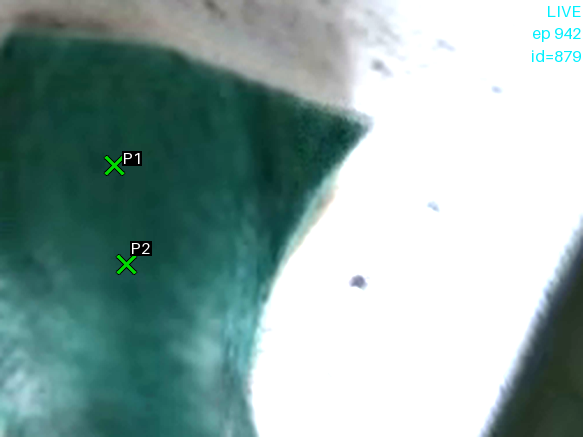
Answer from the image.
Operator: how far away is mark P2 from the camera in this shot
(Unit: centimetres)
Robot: About 10.9 cm
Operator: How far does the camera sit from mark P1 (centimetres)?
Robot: About 11.4 cm
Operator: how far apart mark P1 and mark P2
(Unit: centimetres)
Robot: About 1.6 cm
